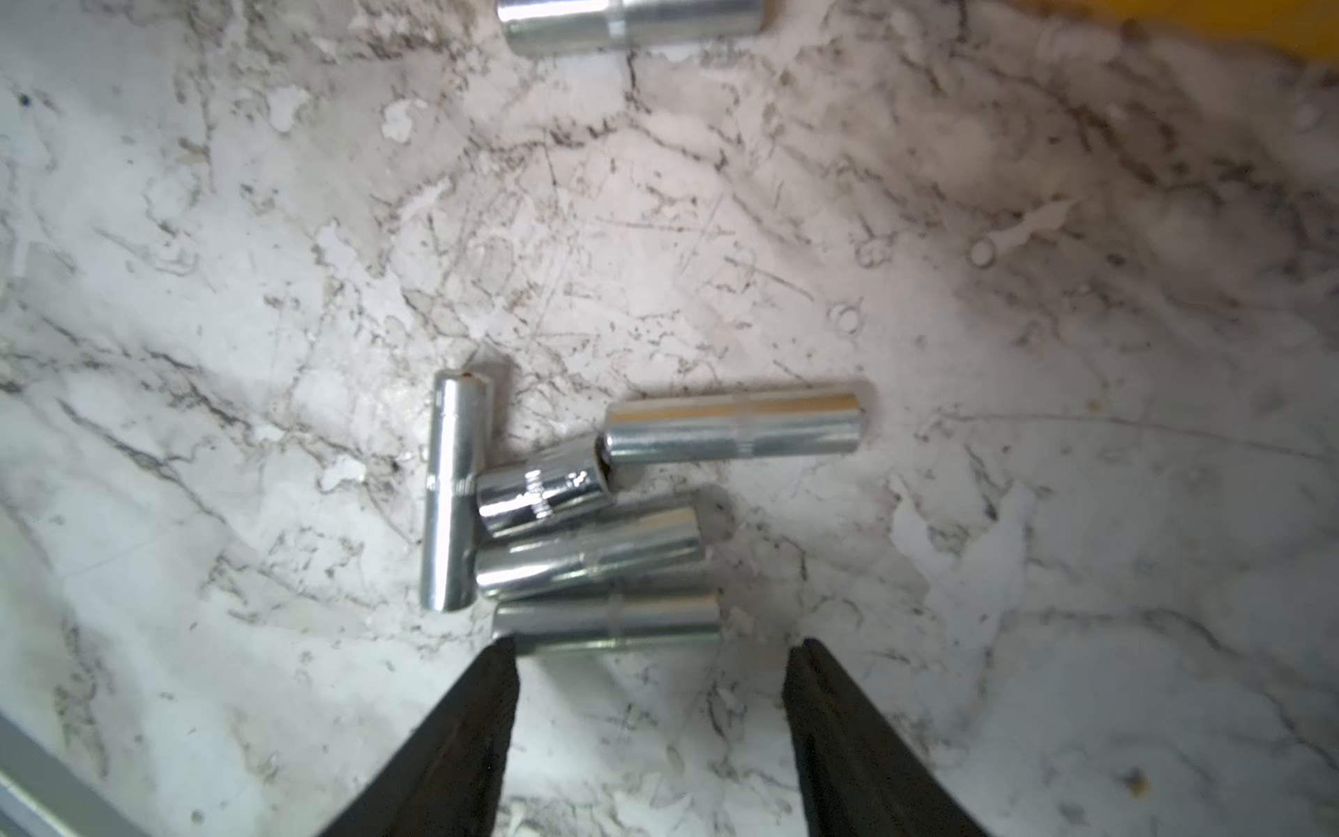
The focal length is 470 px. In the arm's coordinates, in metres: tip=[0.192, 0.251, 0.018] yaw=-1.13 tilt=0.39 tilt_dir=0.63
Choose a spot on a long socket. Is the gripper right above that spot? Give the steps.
Long socket: at (462, 390)
Spot straight below the gripper: (661, 645)
Error right in the image ≈ -0.040 m
Error up in the image ≈ 0.053 m
Image right, in the arm's axes = (cos(yaw), sin(yaw)) = (cos(-1.13), sin(-1.13)) = (0.427, -0.904)
Image up, in the arm's axes = (-sin(yaw), cos(yaw)) = (0.904, 0.427)
Move = error right · image right + error up · image up = -0.040 · (0.427, -0.904) + 0.053 · (0.904, 0.427) = (0.031, 0.059) m
New position = tip + move = (0.192, 0.251) + (0.031, 0.059) = (0.223, 0.310) m
Length of the move = √(0.031² + 0.059²) = 0.067 m
Lined up (within 0.02 m)? 0.067 ≥ 0.02, so no
